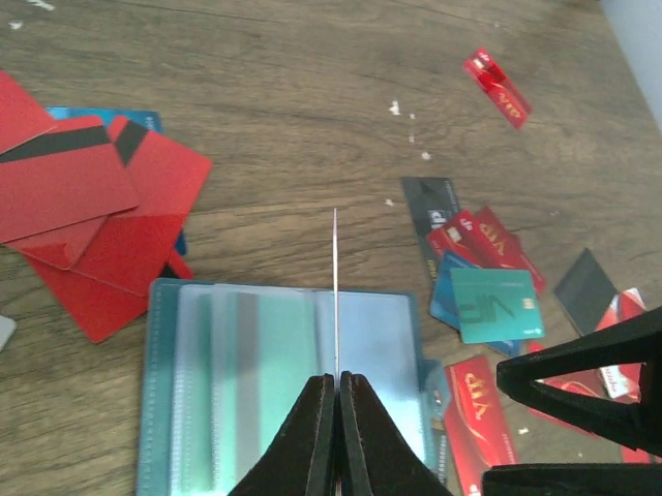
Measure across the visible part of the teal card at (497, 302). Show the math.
Actual size ≈ 5.3 cm
Opposite edges: (494, 270), (501, 340)
Apparent size = √((501 - 494)² + (340 - 270)²) = 70 px
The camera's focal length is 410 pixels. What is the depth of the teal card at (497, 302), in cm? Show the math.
Distance = focal length × actual size / apparent size = 410 × 5.3 / 70 = 31.0 cm
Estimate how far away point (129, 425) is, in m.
0.175
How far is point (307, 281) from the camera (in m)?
0.238
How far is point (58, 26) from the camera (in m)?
0.215
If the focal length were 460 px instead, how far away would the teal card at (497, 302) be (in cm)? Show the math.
Distance = focal length × actual size / apparent size = 460 × 5.3 / 70 = 34.8 cm
